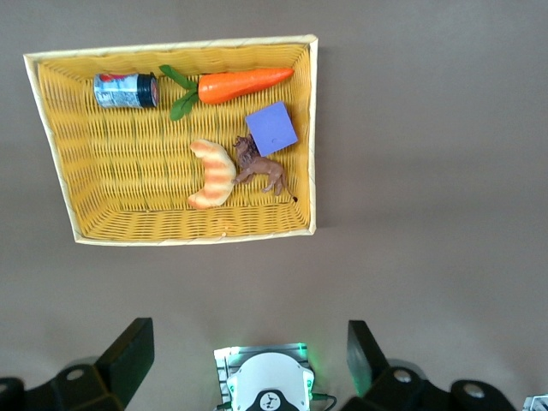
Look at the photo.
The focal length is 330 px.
If you cropped rows off the bottom of the photo one at a time, which of the carrot at x=216, y=89 or the brown toy animal at x=253, y=164 would disappear first?
Answer: the brown toy animal
Pulling a blind down over this picture from the top, which disappears first: the carrot at x=216, y=89 or the brown toy animal at x=253, y=164?
Answer: the carrot
